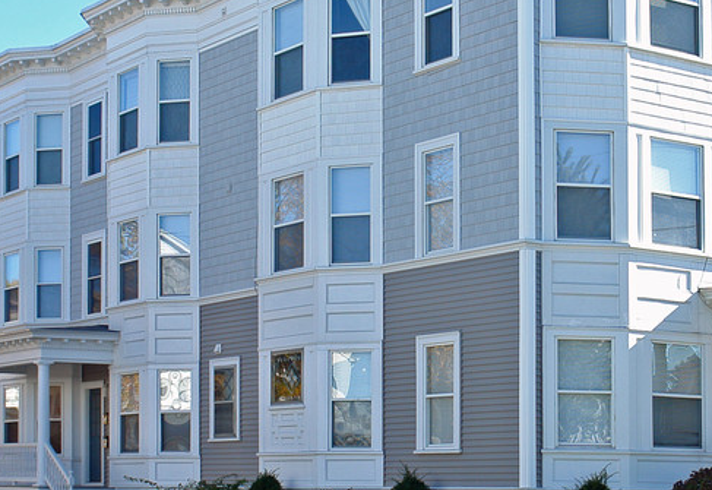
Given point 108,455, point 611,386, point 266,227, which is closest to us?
point 611,386

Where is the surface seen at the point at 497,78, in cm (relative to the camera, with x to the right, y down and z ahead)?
(221, -260, 2347)

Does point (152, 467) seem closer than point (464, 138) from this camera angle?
No

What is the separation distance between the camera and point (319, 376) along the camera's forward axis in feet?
85.0

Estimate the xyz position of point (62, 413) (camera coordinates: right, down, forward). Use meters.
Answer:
(-6.56, 3.76, 34.91)

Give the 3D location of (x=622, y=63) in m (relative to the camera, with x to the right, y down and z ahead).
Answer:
(4.12, -2.81, 23.19)

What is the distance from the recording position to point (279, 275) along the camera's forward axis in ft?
88.7

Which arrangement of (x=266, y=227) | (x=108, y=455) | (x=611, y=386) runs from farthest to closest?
(x=108, y=455)
(x=266, y=227)
(x=611, y=386)

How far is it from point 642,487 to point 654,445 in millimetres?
727

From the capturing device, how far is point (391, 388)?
25.2 m

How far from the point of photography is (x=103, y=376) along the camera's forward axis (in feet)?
111

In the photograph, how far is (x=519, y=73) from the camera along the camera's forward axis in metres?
23.0

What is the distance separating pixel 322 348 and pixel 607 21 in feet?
24.2

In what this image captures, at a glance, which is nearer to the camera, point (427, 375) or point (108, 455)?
point (427, 375)

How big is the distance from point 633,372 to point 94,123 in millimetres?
16226

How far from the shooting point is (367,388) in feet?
84.1

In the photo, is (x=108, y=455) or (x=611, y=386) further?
(x=108, y=455)

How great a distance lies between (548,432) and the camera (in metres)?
22.7

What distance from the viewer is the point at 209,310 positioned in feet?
99.3

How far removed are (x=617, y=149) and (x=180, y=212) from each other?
36.1ft

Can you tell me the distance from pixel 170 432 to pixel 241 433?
251 cm

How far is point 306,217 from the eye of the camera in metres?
26.5

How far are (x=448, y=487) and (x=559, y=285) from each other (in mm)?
3686
